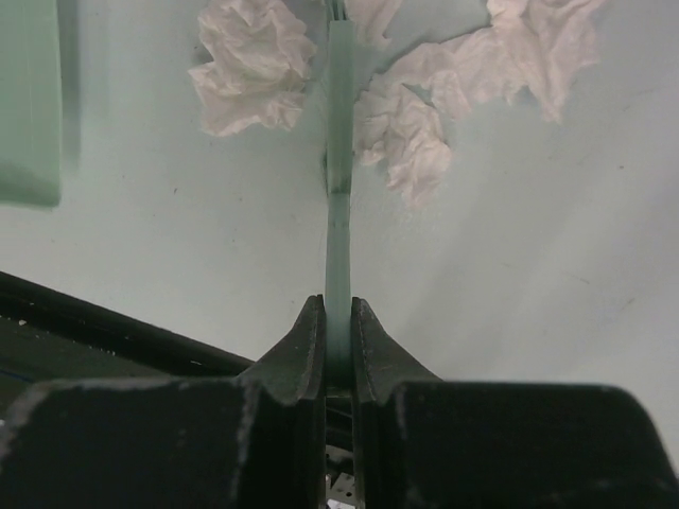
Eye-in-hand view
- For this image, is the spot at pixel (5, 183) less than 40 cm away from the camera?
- yes
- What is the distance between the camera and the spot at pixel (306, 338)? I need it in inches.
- Roughly 4.0 in.
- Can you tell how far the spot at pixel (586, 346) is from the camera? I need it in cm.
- 34.0 cm from the camera.
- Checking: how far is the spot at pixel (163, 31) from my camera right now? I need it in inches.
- The spot at pixel (163, 31) sits about 10.0 in away.
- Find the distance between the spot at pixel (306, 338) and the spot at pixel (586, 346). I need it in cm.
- Around 32.2 cm.
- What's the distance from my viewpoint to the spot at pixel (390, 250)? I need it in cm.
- Around 31.0 cm.
